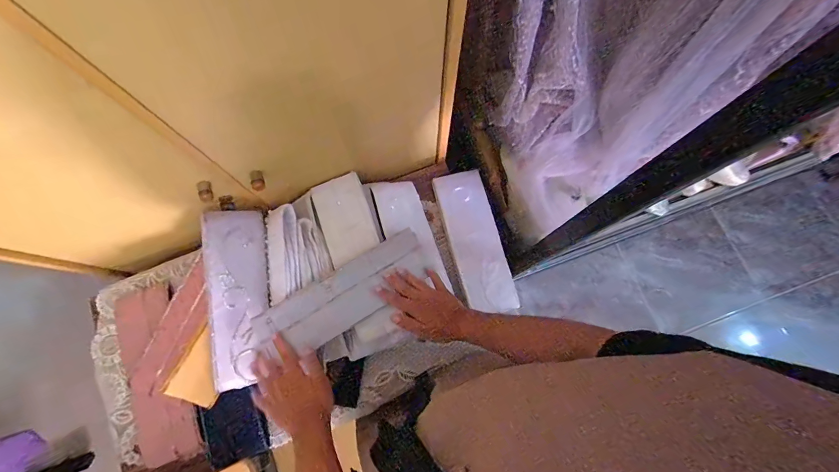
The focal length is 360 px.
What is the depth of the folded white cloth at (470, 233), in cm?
68.6
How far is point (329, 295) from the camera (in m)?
0.590
